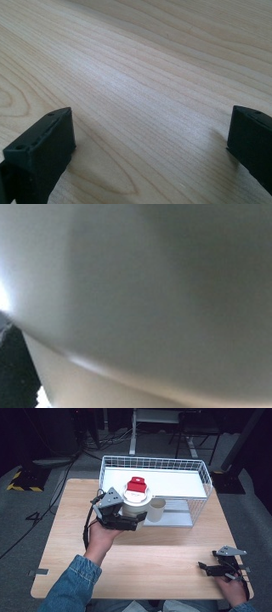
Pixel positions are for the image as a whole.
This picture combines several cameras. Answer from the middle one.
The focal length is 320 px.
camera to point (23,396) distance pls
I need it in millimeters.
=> I'd say 85 millimeters.
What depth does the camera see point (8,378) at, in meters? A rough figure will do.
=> Around 0.08 meters.
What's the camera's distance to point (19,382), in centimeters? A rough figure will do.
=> Its depth is about 8 centimeters.
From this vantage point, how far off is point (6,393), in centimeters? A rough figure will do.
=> Its depth is about 8 centimeters.
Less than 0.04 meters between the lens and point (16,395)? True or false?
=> False
